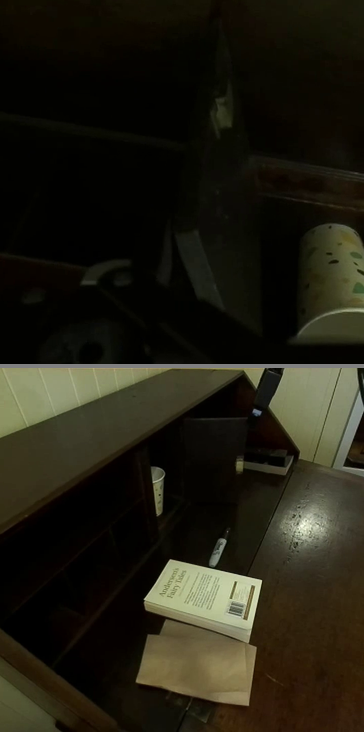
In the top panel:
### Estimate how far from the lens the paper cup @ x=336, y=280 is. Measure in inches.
Close to 15.8 in.

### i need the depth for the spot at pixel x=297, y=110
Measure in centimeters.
Around 40.1 cm.

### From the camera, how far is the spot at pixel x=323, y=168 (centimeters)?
43.3 cm from the camera.

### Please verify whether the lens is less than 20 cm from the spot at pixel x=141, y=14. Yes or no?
no

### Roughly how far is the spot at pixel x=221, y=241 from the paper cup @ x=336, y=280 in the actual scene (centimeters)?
Approximately 20.5 cm.

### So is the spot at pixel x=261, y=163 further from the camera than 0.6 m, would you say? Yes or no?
no

